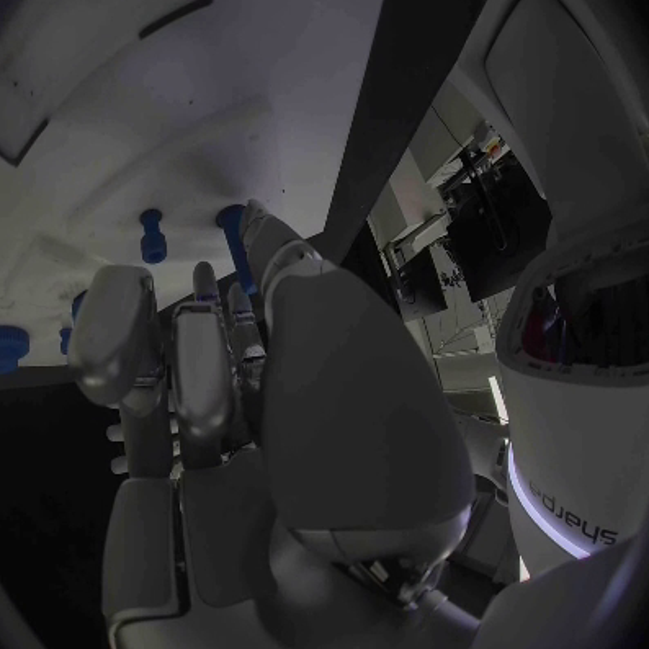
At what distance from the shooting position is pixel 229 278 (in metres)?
0.233

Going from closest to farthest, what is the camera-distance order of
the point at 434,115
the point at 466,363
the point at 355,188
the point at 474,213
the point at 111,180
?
the point at 111,180 < the point at 355,188 < the point at 434,115 < the point at 474,213 < the point at 466,363

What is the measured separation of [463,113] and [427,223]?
82.2 cm

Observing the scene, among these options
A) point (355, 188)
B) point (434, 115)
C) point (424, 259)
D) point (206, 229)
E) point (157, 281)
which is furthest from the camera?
point (424, 259)

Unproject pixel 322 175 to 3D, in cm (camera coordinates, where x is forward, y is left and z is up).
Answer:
(14.7, -0.1, 8.7)

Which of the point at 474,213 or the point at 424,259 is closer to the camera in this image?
the point at 474,213

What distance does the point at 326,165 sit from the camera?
0.453ft

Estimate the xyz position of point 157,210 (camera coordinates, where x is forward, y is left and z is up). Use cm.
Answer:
(8.4, 8.3, 4.6)

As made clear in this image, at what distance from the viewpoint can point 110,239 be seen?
0.077 meters

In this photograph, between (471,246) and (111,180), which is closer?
(111,180)

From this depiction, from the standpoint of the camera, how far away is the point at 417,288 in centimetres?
154.5

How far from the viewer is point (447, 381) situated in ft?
12.516

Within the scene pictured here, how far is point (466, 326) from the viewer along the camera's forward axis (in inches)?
123.93

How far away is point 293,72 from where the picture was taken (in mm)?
66

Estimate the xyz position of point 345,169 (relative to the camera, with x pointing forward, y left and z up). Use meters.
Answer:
(0.155, -0.019, 0.096)

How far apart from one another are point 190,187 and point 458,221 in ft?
4.050

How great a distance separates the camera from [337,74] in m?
0.076

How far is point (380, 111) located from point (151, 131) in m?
0.126

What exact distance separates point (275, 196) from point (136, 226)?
0.087 metres

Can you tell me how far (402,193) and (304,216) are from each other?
1402 millimetres

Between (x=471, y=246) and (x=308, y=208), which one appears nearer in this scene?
(x=308, y=208)

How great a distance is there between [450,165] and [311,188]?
0.983 metres

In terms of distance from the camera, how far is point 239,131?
0.244ft
